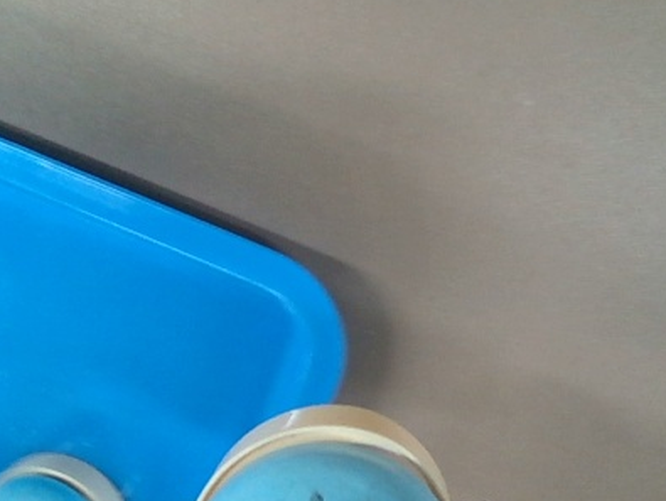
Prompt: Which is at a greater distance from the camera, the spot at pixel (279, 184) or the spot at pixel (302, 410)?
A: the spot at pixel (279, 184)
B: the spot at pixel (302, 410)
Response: A: the spot at pixel (279, 184)

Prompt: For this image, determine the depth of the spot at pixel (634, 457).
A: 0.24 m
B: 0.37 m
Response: A: 0.24 m

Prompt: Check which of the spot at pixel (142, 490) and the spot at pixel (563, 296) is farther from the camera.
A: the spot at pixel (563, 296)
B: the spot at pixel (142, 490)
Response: B: the spot at pixel (142, 490)

